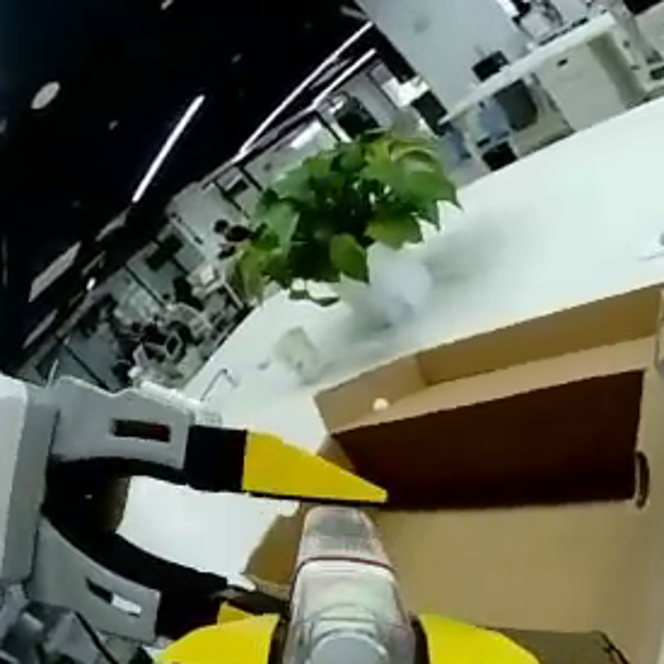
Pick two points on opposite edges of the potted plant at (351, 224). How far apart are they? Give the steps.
Real size ~ 21.7 cm
Edges: (264, 194), (406, 244)
Size in the image = sqrt((406 - 264)**2 + (244 - 194)**2) = 151 px
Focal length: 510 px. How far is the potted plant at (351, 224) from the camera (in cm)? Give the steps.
Distance from the camera = focal length * real size / size in the image = 510 * 21.7 / 151 = 73.3 cm
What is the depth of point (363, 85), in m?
5.239
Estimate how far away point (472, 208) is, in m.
1.019
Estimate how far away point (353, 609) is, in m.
0.107
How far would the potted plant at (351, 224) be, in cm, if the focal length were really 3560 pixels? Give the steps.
Distance from the camera = focal length * real size / size in the image = 3560 * 21.7 / 151 = 511.6 cm
